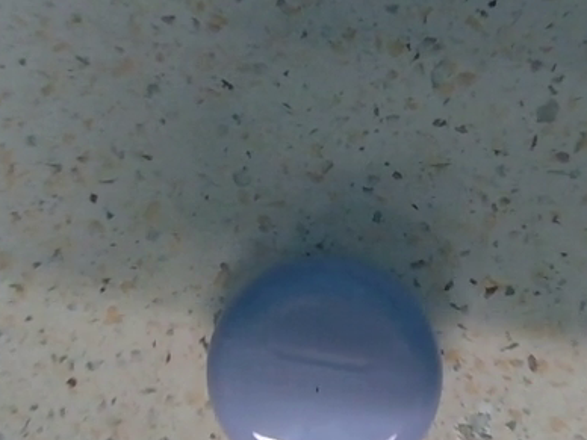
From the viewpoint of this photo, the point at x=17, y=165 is 5.7 inches away.
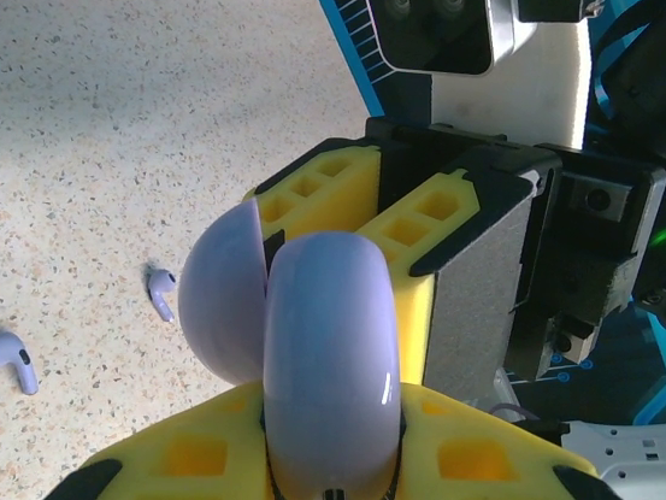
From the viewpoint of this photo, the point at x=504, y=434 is 2.7 inches away.
